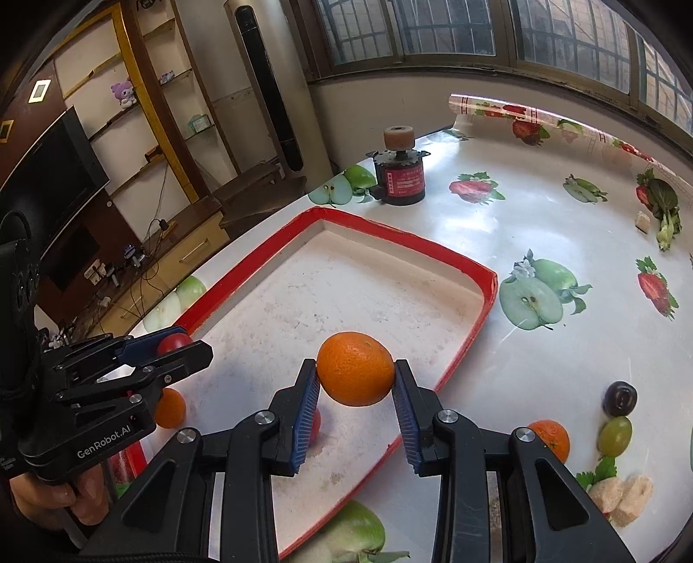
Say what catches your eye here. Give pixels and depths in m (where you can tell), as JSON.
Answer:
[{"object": "tall tower fan", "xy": [271, 87], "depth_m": 1.234}, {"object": "dark television", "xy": [48, 173]}, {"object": "black motor", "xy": [401, 182], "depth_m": 0.275}, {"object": "orange", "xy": [355, 368], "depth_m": 0.106}]

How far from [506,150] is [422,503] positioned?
503 mm

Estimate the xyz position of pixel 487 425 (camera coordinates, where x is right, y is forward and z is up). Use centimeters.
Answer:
(8.3, 13.8, -7.9)

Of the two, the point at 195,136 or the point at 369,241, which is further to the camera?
the point at 195,136

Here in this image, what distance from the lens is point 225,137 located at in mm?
1446

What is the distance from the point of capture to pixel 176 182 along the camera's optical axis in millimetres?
1476

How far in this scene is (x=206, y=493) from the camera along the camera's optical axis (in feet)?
0.177

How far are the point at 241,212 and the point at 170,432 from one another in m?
1.039

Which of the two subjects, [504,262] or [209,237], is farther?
[209,237]

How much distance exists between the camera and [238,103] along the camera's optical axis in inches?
57.44

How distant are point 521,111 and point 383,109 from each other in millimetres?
1333

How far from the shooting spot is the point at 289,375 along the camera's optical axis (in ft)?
0.613

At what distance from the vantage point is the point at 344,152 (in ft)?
6.048

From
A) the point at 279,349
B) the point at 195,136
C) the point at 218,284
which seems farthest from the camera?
the point at 195,136

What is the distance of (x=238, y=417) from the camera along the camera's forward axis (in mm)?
171

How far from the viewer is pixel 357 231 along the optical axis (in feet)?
0.835

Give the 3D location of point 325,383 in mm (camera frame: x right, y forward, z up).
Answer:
(-12, 111, -37)

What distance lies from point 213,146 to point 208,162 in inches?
4.99
